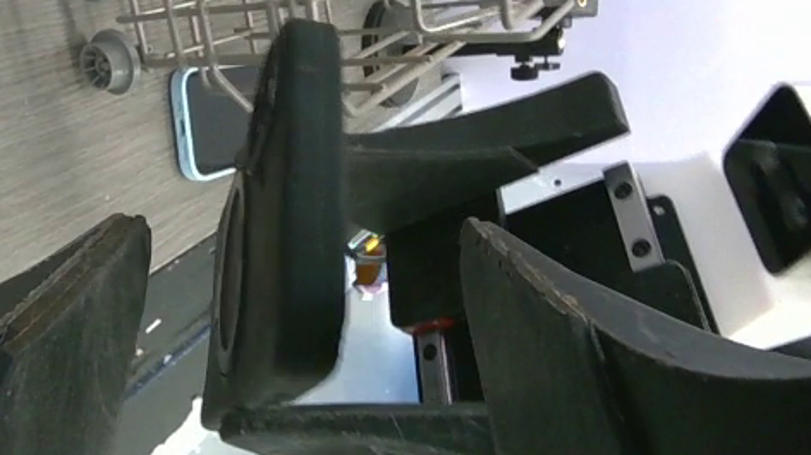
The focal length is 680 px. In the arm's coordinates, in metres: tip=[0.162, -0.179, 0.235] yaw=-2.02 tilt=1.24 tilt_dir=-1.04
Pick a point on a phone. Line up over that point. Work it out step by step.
Phone: at (210, 122)
Where the gripper would land: (231, 213)
Error right in the picture ~ 0.225 m, ignoring height (the point only appears left of the landing spot because of the viewpoint)
Error up in the picture ~ 0.033 m
Picture right, in the arm's axes = (cos(yaw), sin(yaw)) = (cos(-2.02), sin(-2.02)) = (-0.434, -0.901)
Picture up, in the arm's axes = (-sin(yaw), cos(yaw)) = (0.901, -0.434)
Move = error right * picture right + error up * picture up = 0.225 * (-0.434, -0.901) + 0.033 * (0.901, -0.434) = (-0.068, -0.217) m
Target = tip + move = (0.162, -0.179) + (-0.068, -0.217) = (0.094, -0.396) m
Length of the move = sqrt((-0.068)**2 + (-0.217)**2) = 0.227 m
Lined up to begin with (within 0.02 m)? 0.227 >= 0.02, so no
